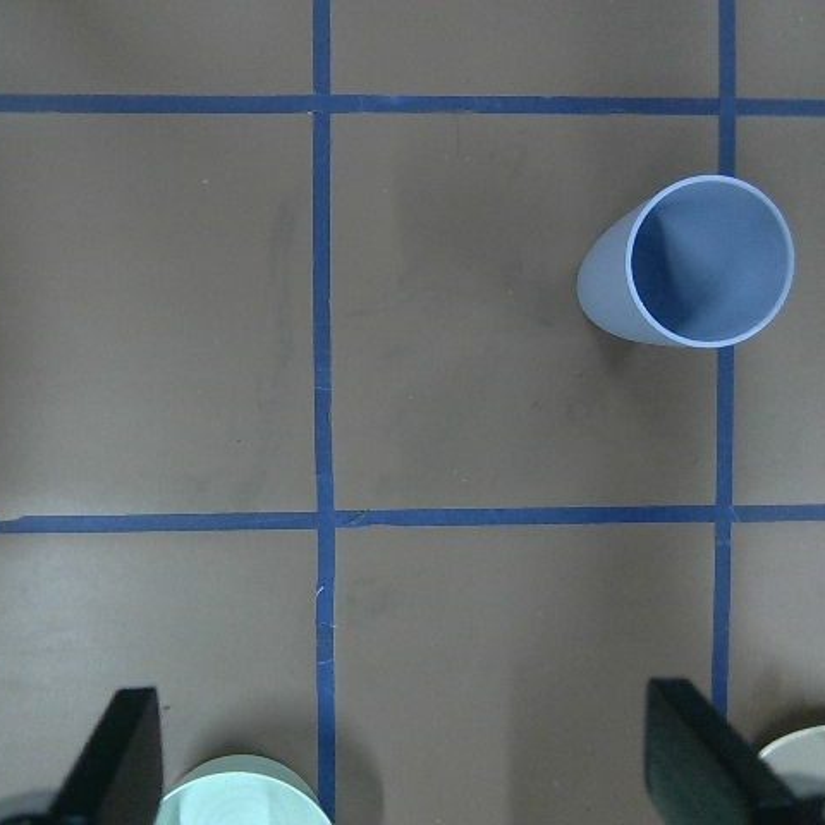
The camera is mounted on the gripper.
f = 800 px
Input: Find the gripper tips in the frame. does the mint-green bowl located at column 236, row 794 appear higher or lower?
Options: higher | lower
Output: lower
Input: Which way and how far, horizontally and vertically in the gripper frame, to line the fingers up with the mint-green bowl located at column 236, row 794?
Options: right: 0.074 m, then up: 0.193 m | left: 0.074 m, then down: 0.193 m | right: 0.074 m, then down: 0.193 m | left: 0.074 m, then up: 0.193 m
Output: left: 0.074 m, then down: 0.193 m
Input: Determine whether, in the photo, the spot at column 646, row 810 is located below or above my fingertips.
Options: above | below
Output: below
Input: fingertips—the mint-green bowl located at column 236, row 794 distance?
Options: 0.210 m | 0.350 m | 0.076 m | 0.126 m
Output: 0.350 m
